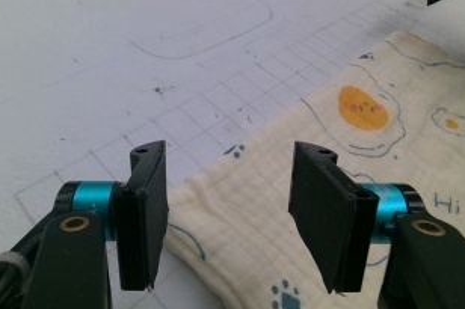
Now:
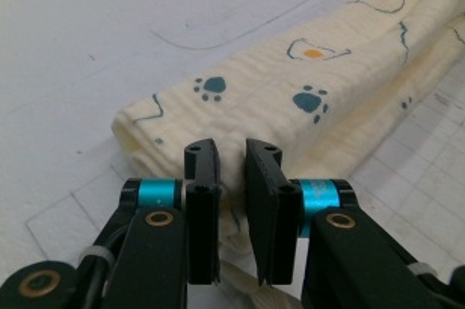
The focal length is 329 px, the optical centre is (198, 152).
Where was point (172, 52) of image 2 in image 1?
[147, 59]
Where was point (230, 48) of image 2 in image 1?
[197, 59]
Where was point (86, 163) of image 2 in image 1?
[69, 148]
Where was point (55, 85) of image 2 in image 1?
[41, 81]
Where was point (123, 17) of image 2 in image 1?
[103, 26]
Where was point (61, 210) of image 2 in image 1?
[46, 185]
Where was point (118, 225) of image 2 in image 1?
on the gripper
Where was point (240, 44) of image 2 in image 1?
[206, 56]
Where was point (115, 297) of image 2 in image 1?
on the gripper
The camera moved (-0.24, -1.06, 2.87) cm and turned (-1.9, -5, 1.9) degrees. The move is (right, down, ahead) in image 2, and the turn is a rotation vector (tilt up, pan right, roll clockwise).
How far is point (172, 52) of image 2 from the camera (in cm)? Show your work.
In image 1: (147, 59)
Lens distortion: small
Without the rotation = (147, 59) rotated by (1.9, 5, -1.9) degrees = (172, 49)
Parallax in y = 49 - 52 = -3 px, too small to triangulate
Estimated depth ~ 19.4 cm
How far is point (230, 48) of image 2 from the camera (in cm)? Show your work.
In image 1: (197, 59)
Lens distortion: small
Without the rotation = (197, 59) rotated by (1.9, 5, -1.9) degrees = (223, 46)
Parallax in x = 223 - 230 = -7 px, too small to triangulate
Estimated depth ~ 20.1 cm
